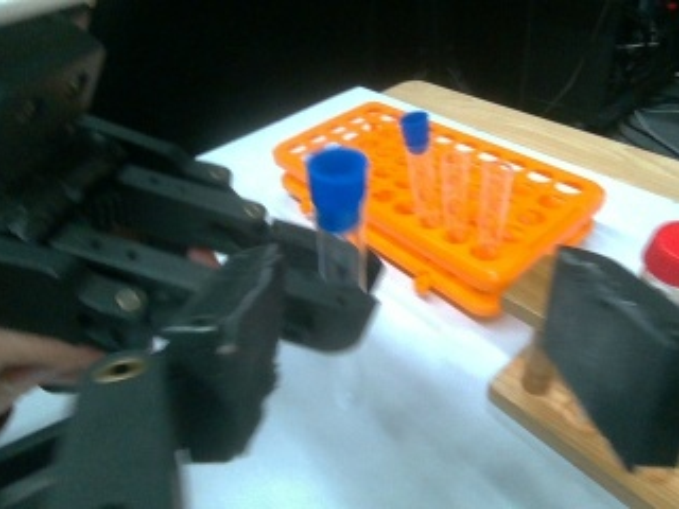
Operator: how far between the spot at pixel (285, 179) and the tube located at (338, 191)
Robot: approximately 310 millimeters
Operator: how far between the spot at pixel (37, 39) and the spot at pixel (183, 384)
Robot: approximately 119 millimeters
Operator: how far between the spot at pixel (66, 353) and the spot at pixel (663, 329)
Robot: approximately 151 millimeters
